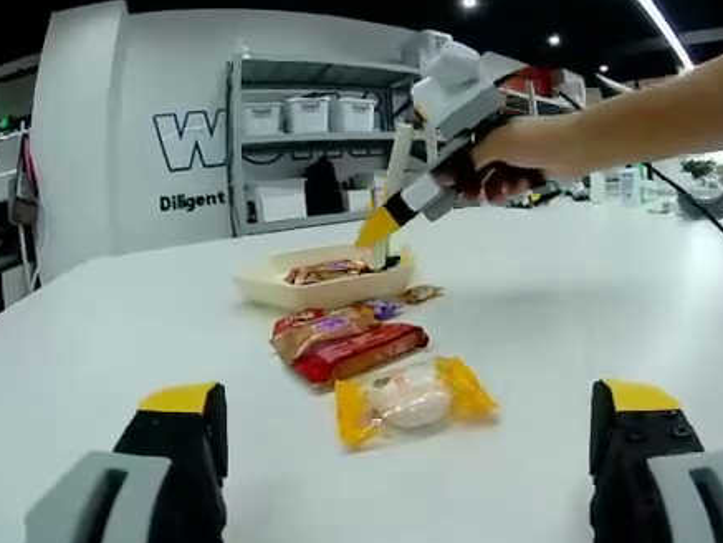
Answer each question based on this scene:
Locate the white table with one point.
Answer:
(616, 317)

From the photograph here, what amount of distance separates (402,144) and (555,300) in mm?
206

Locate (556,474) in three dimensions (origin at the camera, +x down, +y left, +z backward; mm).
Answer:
(83, -72, -105)

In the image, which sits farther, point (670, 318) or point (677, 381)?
point (670, 318)

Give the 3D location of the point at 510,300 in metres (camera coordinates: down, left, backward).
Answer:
(0.029, -0.138, -0.307)

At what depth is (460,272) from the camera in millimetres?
432

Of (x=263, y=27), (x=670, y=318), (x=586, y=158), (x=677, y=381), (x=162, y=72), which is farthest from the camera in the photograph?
(x=263, y=27)

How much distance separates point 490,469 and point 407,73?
2859 mm

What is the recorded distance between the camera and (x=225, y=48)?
233.8cm

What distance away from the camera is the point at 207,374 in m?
0.218

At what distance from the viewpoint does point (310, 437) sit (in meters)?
0.154

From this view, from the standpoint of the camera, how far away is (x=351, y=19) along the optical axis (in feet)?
9.129

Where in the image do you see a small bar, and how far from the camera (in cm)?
[419,293], 34.9 cm

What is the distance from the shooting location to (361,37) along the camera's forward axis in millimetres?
2869

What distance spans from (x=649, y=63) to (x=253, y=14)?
5183 millimetres

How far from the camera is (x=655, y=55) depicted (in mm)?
2848

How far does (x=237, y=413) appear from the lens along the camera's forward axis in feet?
0.572

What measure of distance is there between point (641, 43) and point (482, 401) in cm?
534.9

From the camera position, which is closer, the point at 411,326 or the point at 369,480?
the point at 369,480
